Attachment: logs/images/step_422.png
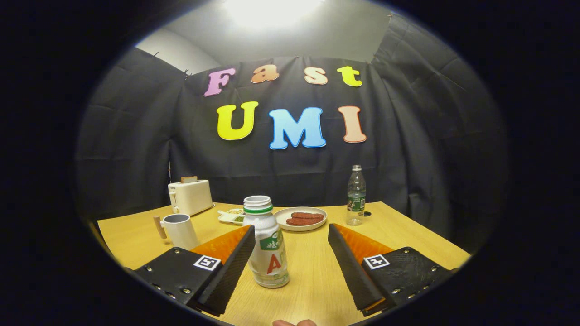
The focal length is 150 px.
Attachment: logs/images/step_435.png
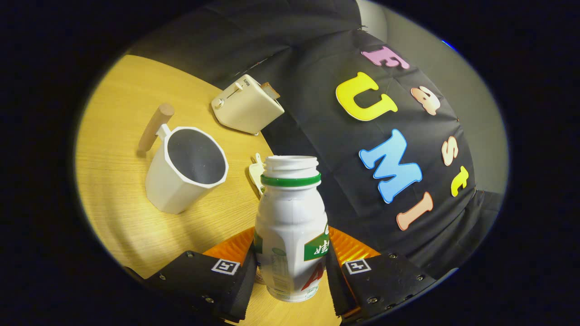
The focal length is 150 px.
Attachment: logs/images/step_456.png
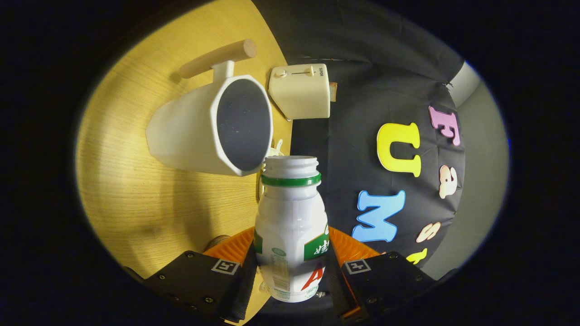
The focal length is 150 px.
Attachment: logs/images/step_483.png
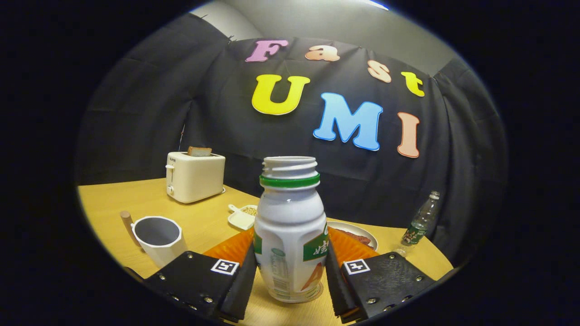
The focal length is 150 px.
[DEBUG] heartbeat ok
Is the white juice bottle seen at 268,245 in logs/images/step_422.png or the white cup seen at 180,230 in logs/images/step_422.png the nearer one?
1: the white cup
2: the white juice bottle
2

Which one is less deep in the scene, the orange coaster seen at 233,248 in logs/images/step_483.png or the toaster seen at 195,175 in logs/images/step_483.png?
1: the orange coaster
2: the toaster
1

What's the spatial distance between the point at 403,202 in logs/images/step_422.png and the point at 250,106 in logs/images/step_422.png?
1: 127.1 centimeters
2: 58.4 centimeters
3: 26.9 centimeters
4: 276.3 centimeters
1

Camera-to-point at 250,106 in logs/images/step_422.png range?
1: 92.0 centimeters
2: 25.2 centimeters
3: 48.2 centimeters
1

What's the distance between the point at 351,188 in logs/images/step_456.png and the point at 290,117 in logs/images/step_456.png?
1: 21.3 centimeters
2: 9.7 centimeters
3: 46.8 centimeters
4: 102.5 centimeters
3

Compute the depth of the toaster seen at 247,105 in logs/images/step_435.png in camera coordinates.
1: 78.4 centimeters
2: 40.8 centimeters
2

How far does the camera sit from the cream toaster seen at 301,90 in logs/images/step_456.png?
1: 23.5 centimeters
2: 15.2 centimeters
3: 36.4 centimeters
3

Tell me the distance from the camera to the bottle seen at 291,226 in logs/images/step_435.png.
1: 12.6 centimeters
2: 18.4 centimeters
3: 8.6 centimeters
3

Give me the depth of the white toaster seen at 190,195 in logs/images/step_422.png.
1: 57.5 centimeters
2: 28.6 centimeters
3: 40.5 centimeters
1

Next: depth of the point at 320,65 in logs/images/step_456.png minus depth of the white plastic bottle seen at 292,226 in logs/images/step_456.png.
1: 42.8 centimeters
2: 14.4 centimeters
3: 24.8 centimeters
3

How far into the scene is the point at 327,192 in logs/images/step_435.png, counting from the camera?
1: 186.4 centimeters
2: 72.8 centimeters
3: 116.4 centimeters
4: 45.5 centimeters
2

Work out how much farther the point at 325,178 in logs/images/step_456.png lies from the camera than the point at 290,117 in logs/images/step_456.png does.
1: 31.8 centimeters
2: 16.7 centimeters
2

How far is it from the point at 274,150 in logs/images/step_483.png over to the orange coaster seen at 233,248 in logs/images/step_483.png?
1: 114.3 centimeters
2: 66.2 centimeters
2

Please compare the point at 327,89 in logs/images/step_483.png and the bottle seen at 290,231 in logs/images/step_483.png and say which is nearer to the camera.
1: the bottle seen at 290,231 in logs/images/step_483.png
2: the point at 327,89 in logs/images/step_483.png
1

